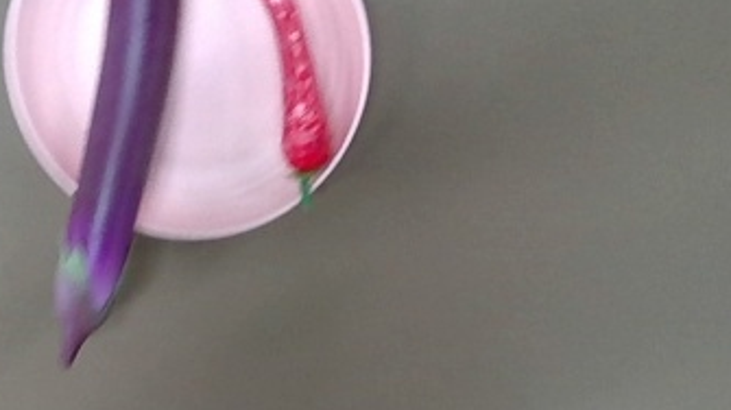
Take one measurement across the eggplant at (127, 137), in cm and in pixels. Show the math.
Actual size ≈ 3.6 cm
Endpoints: (89, 130), (156, 143)
Apparent size = sqrt((156 - 89)^2 + (143 - 130)^2) = 68 px
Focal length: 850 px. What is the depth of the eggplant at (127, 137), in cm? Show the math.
Distance from the camera = focal length * actual size / apparent size = 850 * 3.6 / 68 = 45.0 cm
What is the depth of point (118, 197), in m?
0.46
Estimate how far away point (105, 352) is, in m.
0.55
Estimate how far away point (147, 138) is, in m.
0.46
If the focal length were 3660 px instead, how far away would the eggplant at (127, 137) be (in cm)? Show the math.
Distance from the camera = focal length * actual size / apparent size = 3660 * 3.6 / 68 = 193.8 cm
